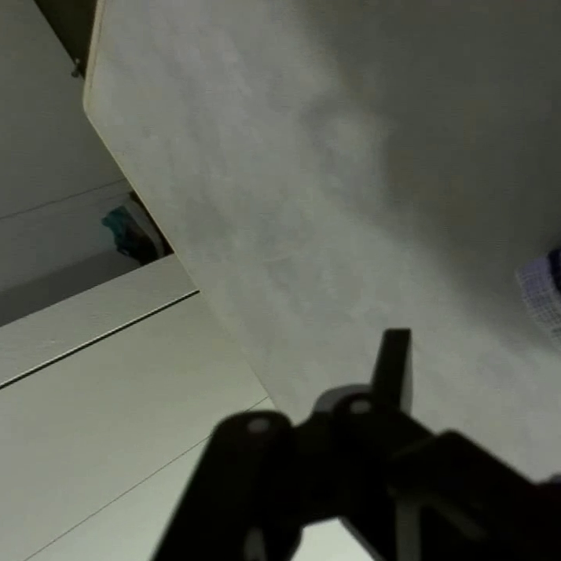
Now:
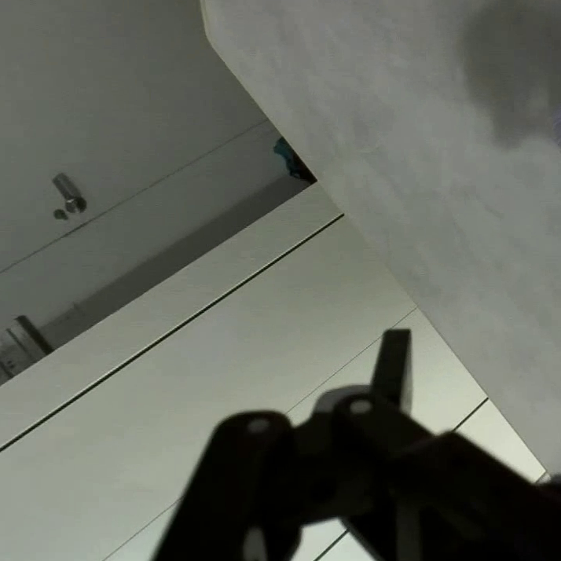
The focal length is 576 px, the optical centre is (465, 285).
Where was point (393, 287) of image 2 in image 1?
[223, 388]
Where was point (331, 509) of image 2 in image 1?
on the gripper
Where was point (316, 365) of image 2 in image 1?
[113, 477]
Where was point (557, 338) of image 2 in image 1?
hidden
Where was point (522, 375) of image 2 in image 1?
hidden
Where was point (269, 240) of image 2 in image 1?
[79, 324]
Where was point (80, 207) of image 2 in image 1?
out of view
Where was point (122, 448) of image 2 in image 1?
out of view
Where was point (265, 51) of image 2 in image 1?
[163, 138]
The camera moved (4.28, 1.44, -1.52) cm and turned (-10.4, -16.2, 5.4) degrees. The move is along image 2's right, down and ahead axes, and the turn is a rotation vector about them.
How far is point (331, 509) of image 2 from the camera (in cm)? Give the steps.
In image 1: it moves with the camera, so can't triangulate
Depth by eye ≈ 11.6 cm
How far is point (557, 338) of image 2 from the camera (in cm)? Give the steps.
In image 1: hidden, so can't triangulate
Depth by eye ≈ 33.6 cm
